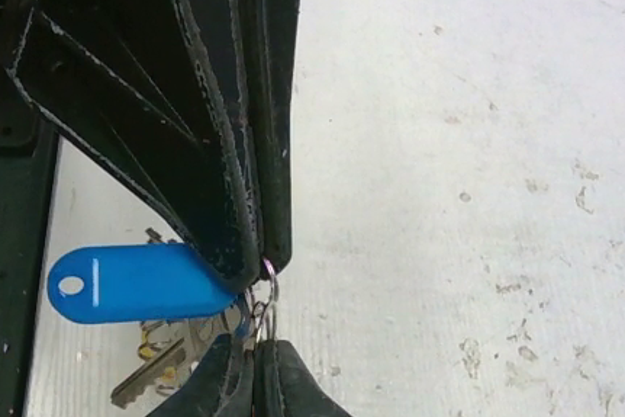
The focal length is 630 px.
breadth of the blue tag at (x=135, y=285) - 2.0 cm.
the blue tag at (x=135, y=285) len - 4.3 cm.
